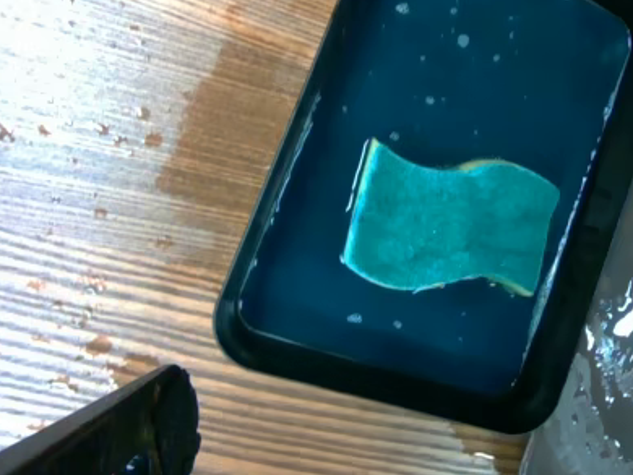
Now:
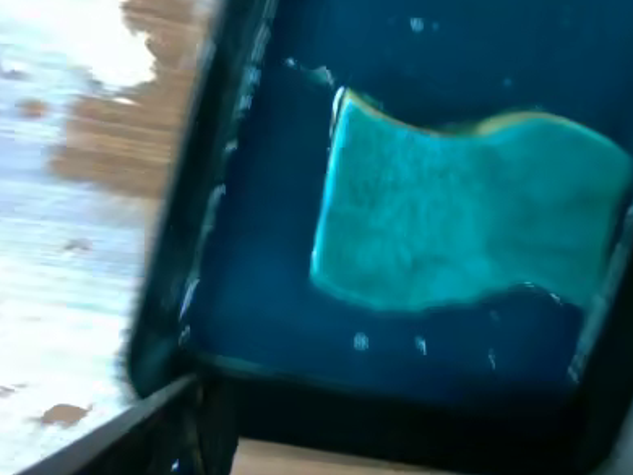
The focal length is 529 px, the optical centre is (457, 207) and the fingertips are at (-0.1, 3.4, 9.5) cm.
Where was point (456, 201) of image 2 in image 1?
[446, 213]
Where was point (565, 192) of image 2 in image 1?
[519, 211]
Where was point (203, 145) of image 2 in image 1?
[279, 167]
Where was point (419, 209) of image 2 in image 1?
[421, 218]
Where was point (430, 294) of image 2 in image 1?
[427, 277]
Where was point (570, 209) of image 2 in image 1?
[522, 224]
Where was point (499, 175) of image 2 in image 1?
[475, 197]
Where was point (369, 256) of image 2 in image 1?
[385, 249]
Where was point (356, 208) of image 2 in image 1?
[378, 214]
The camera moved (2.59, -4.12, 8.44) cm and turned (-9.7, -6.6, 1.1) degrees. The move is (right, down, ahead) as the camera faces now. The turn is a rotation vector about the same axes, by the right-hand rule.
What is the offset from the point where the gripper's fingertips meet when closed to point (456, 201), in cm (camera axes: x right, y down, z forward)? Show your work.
In image 1: (446, 213)
Lens distortion: small
Corrected for the turn = (446, 213) rotated by (9.7, 6.6, -1.1) degrees = (507, 122)
Disparity in y = 122 − 201 = -79 px
Pixels from centre = 122 − 207 = -85 px
Depth = (focal length × move down − pixels from centre × move ahead) / disparity = (529 × (-4.12) − (-85) × 8.44) / (-79) = (-2179.48 − (-717.4)) / (-79) = -1462.08 / (-79) = 18.5 cm
Right of the camera = (x − centre x) × depth / focal length = (456 − 457) × 18.5 / 529 = 0.0 cm
Down from the camera = (y − centre y) × depth / focal length = (201 − 207) × 18.5 / 529 = -0.2 cm
Offset = (right, down, depth) − fingertips = (0.0, -0.2, 18.5) − (-0.1, 3.4, 9.5) = (0.1, -3.6, 9.0) cm
Between the fingers? no
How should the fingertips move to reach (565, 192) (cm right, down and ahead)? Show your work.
In image 1: (519, 211)
Lens distortion: small
Corrected for the turn = (519, 211) rotated by (9.7, 6.6, -1.1) degrees = (583, 118)
Disparity in y = 118 − 192 = -74 px
Pixels from centre = 118 − 207 = -89 px
Depth = (focal length × move down − pixels from centre × move ahead) / disparity = (529 × (-4.12) − (-89) × 8.44) / (-74) = (-2179.48 − (-751.16)) / (-74) = -1428.32 / (-74) = 19.3 cm
Right of the camera = (x − centre x) × depth / focal length = (565 − 457) × 19.3 / 529 = 3.9 cm
Down from the camera = (y − centre y) × depth / focal length = (192 − 207) × 19.3 / 529 = -0.5 cm
Offset = (right, down, depth) − fingertips = (3.9, -0.5, 19.3) − (-0.1, 3.4, 9.5) = (4.0, -3.9, 9.8) cm
Between the fingers? no
